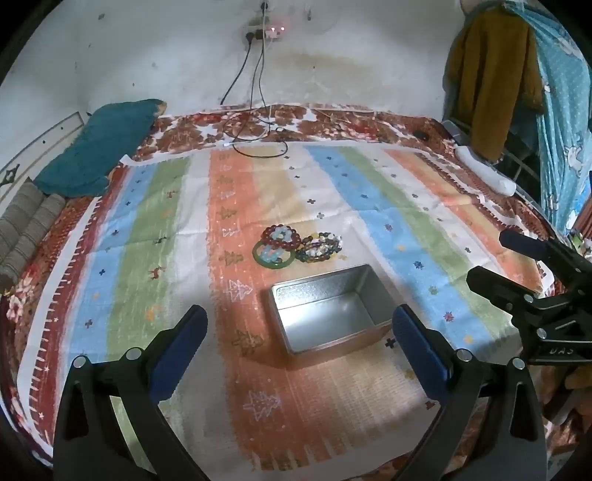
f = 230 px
pixel (x=340, y=83) depth estimate (inches): 36
lens-to-pixel (x=467, y=197) distance (inches): 26
farther from viewpoint pixel (x=279, y=180) vs pixel (x=410, y=246): pixel (x=279, y=180)
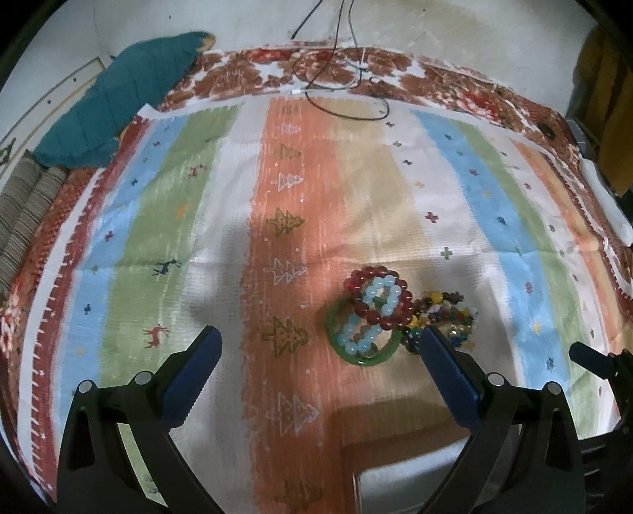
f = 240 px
pixel (x=250, y=343) depth estimate (inches): 8
lens-to-pixel (x=308, y=244) distance (inches): 10
farther from viewpoint pixel (x=160, y=257) vs pixel (x=403, y=83): pixel (x=403, y=83)
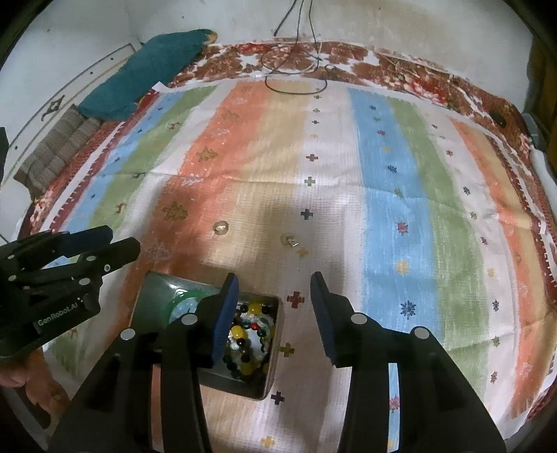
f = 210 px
pixel (x=186, y=98) depth estimate (inches): 20
lens-to-pixel (x=299, y=192) distance (inches): 12
farther from viewpoint pixel (x=369, y=101) vs pixel (x=180, y=347): pixel (x=369, y=101)
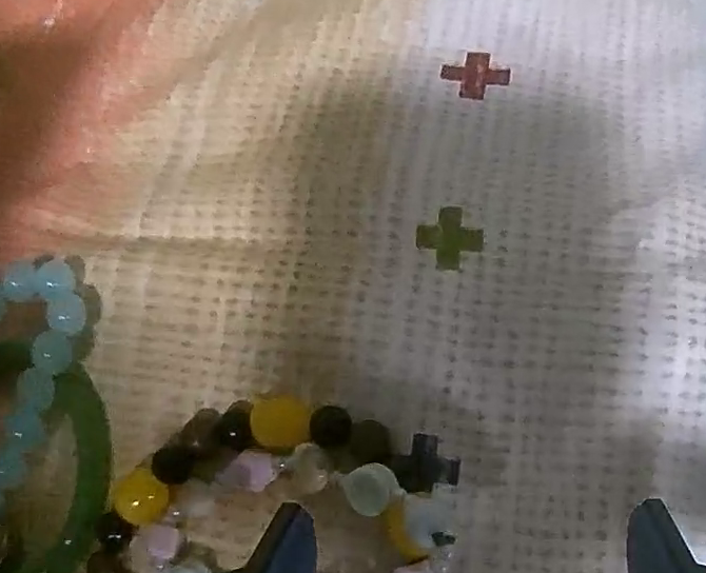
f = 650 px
pixel (x=18, y=201) depth estimate (inches): 7
lens-to-pixel (x=549, y=10) distance (inches): 7
farther from viewpoint pixel (x=588, y=446) vs pixel (x=309, y=101): pixel (x=309, y=101)
